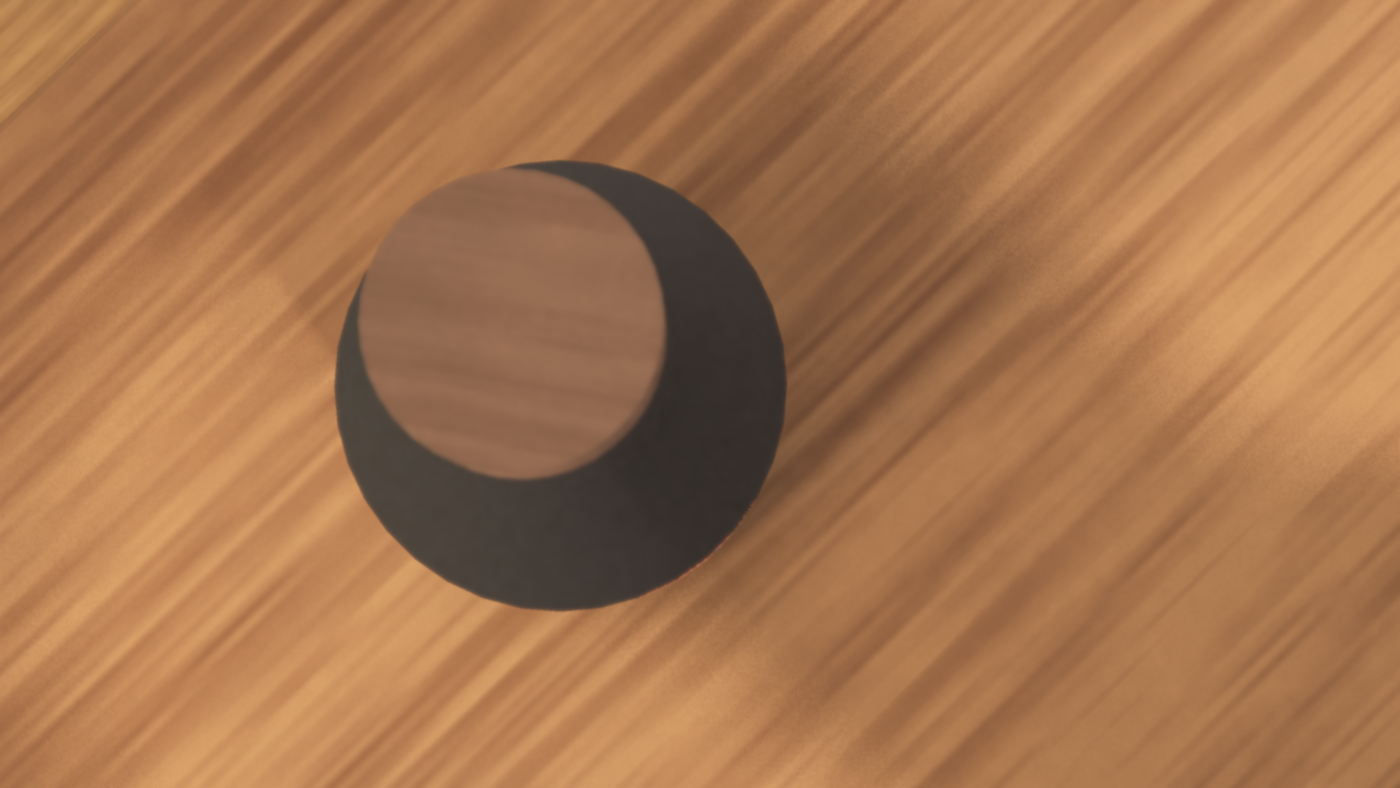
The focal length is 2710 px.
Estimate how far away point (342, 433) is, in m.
0.357
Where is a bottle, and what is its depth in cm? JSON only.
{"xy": [559, 385], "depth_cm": 26.6}
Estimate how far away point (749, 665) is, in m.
0.494
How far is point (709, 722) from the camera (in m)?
0.493
